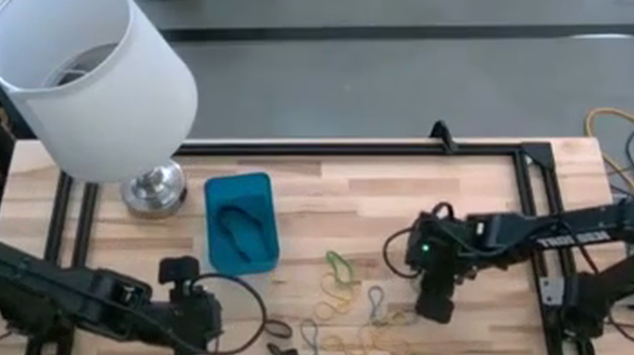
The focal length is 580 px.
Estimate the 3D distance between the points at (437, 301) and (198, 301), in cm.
40.4
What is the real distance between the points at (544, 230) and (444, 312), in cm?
24.6
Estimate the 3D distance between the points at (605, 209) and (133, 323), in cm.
61.5
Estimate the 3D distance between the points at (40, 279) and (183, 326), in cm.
18.3
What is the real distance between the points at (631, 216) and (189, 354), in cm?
61.8
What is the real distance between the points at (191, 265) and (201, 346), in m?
0.123
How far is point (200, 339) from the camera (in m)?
0.867
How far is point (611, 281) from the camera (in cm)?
83.2
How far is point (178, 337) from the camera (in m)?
0.727
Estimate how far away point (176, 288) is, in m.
0.877
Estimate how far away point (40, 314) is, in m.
0.904
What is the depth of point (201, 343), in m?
0.869
